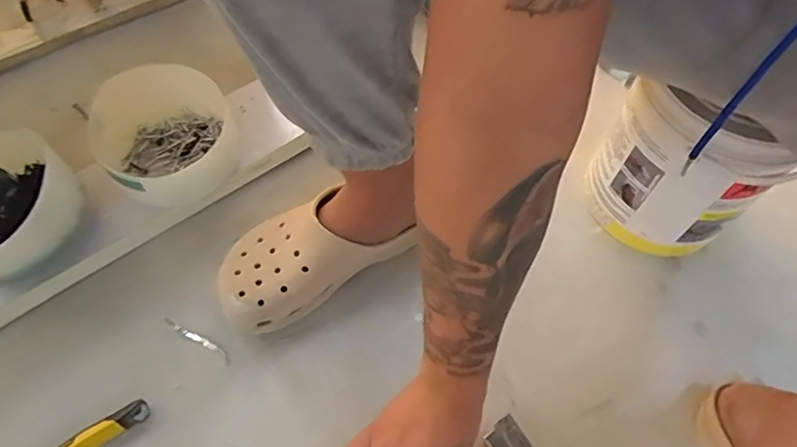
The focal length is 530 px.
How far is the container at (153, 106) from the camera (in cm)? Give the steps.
Edge pixels: (88, 136), (239, 136)
Actual size: about 17.6 cm
Apparent size = 239 - 88 = 151 px
Depth = focal length * actual size / apparent size = 530 * 17.6 / 151 = 61.8 cm
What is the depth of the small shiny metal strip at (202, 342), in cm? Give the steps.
Edge pixels: (165, 317), (229, 359)
Actual size: about 7.9 cm
Apparent size = sqrt((229 - 165)^2 + (359 - 317)^2) = 77 px
Depth = focal length * actual size / apparent size = 530 * 7.9 / 77 = 54.4 cm
